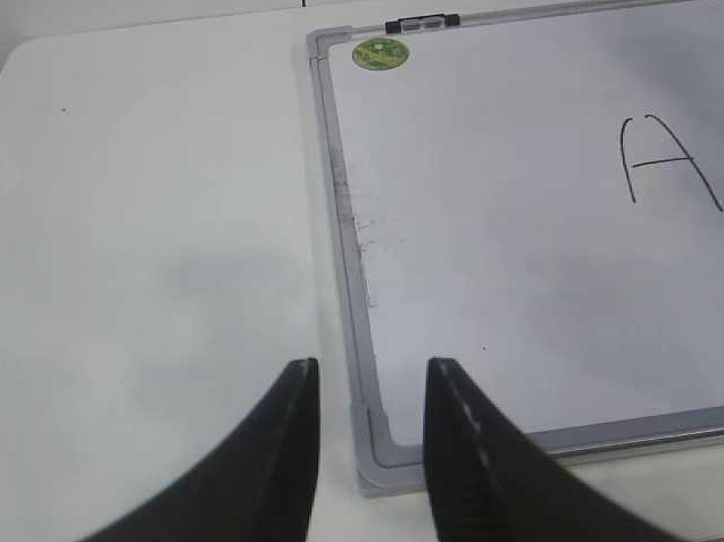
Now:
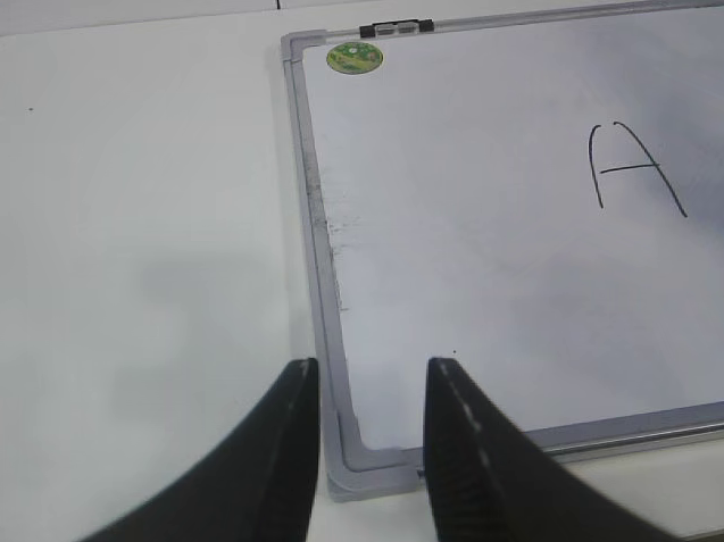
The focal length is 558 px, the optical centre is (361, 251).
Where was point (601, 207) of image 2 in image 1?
[633, 201]
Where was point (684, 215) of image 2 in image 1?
[720, 209]
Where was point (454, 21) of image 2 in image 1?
[480, 14]
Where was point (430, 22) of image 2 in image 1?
[456, 16]
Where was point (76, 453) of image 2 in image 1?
[112, 446]
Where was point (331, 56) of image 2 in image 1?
[357, 52]
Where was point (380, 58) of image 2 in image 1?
[406, 54]
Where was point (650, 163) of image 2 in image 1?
[684, 156]
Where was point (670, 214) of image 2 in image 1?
[705, 208]
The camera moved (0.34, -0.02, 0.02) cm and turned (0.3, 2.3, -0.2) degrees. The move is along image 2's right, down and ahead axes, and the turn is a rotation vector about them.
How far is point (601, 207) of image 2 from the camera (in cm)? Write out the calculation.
In image 1: (633, 201)
Lens distortion: small
With the camera's turn undone = (633, 201) rotated by (-0.3, -2.3, 0.2) degrees = (606, 206)
Parallax in x = 606 - 601 = 5 px, too small to triangulate
Estimated depth ≈ 44.1 cm
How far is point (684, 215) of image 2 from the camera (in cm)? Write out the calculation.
In image 1: (720, 209)
Lens distortion: small
With the camera's turn undone = (720, 209) rotated by (-0.3, -2.3, 0.2) degrees = (689, 214)
Parallax in x = 689 - 684 = 5 px, too small to triangulate
Estimated depth ≈ 43.3 cm
